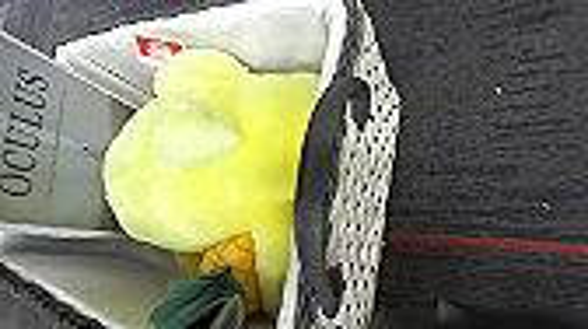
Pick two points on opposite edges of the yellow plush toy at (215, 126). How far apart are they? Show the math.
Real span ≈ 18.2 cm
Edge pixels: (187, 250), (232, 56)
Span in the image = √((232 - 187)² + (250 - 56)²) = 199 px
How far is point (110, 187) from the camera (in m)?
0.268
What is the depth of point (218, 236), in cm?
25.3
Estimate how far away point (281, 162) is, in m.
0.242
